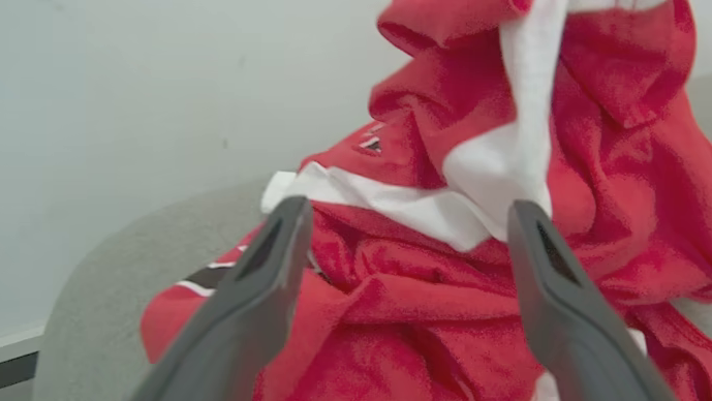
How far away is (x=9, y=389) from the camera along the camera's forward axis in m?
0.627

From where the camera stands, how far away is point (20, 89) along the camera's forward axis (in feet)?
1.570

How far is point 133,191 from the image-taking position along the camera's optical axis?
1.864ft

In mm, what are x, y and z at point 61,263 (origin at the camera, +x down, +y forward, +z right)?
(67, 580, -318)

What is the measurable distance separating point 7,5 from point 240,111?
217mm

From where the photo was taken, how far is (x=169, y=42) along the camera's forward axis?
0.502 m

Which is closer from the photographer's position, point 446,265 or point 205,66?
point 446,265

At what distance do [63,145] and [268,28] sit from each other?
0.753 ft

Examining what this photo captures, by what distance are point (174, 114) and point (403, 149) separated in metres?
0.449

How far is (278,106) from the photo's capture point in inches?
22.69

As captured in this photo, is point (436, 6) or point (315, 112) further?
point (315, 112)

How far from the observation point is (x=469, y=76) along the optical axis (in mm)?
131

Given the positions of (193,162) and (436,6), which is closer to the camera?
(436,6)

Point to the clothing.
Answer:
(561,110)

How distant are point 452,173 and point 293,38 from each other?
45.7 cm

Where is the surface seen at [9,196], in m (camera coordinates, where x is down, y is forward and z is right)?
(-0.004, 0.525, -0.339)

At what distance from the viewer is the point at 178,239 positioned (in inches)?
12.52

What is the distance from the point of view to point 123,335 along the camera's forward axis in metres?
0.267
